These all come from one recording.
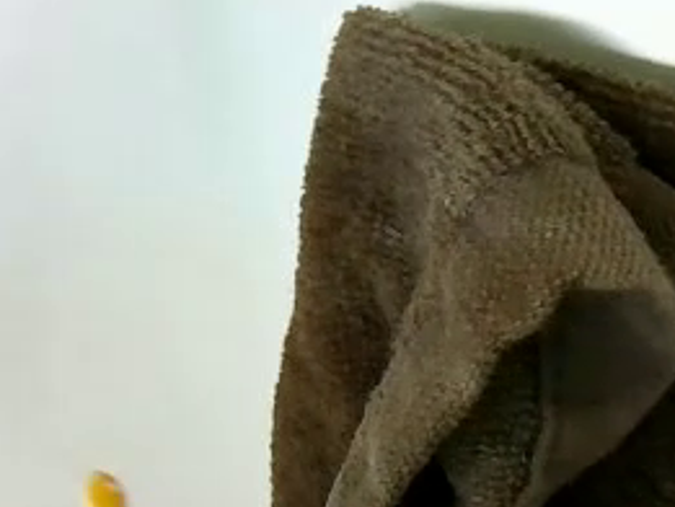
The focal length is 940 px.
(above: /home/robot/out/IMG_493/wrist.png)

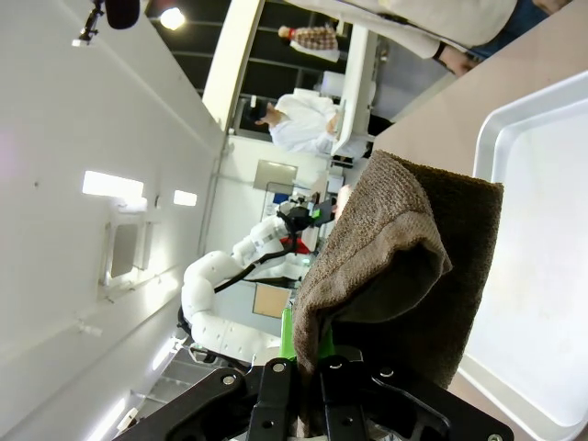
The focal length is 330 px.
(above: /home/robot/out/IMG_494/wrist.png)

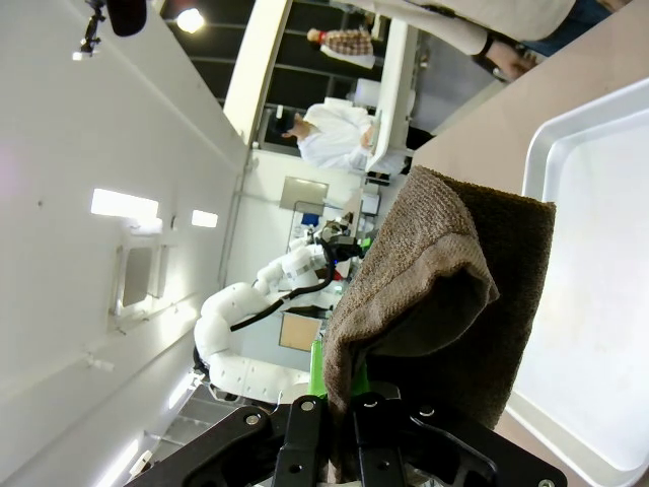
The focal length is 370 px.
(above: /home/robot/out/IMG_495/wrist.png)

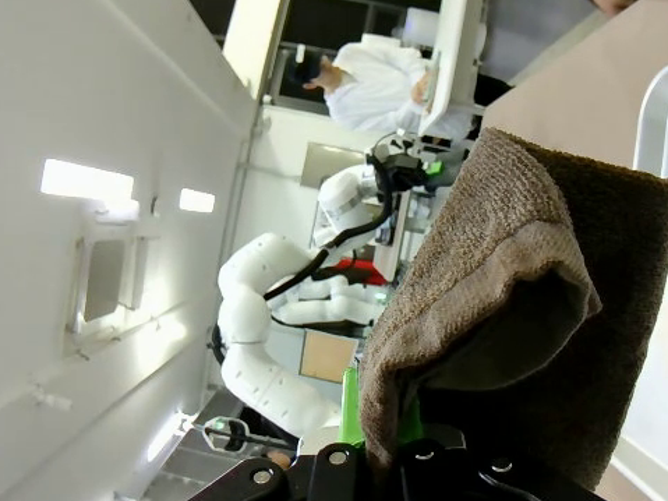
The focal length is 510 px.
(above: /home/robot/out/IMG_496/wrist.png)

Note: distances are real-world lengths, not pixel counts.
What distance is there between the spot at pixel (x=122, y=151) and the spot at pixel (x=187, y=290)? Roughly 212.0 centimeters in a straight line.
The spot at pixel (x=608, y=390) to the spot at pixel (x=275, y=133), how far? Around 634.0 centimeters, point to point.
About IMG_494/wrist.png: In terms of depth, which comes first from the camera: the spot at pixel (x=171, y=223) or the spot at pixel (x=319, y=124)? The spot at pixel (x=319, y=124) is closer to the camera.
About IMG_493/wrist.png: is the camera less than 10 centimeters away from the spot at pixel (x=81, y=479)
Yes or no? No.
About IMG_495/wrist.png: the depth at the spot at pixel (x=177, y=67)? Approximately 296.0 centimeters.
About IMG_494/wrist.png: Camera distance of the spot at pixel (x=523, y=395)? It's 26.7 centimeters away.
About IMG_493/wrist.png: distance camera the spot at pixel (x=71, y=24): Maybe 17.3 centimeters.
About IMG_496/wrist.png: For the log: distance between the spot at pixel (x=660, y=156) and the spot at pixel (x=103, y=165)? Looks like 304.3 centimeters.
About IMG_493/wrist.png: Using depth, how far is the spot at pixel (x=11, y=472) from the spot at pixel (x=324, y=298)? Roughly 12.3 centimeters in a straight line.
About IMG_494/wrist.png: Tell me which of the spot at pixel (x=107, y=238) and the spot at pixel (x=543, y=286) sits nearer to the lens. The closer one is the spot at pixel (x=543, y=286).
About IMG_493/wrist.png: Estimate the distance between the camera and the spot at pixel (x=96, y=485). It's 20.2 centimeters away.
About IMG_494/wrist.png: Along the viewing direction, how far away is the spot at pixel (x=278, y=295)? I'd say 319.9 centimeters.
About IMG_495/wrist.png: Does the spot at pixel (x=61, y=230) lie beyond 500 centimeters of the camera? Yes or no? No.
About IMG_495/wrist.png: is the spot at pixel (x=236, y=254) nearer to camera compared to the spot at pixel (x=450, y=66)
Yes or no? No.
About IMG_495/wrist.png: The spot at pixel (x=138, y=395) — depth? I'd say 318.8 centimeters.
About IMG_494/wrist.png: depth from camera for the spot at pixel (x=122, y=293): Roughly 308.7 centimeters.
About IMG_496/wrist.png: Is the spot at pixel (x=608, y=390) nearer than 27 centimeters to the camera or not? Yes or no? Yes.
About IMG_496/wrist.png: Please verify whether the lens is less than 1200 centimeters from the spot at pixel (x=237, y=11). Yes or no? Yes.
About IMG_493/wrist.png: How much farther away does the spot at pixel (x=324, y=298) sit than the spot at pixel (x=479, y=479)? 2.2 centimeters farther.
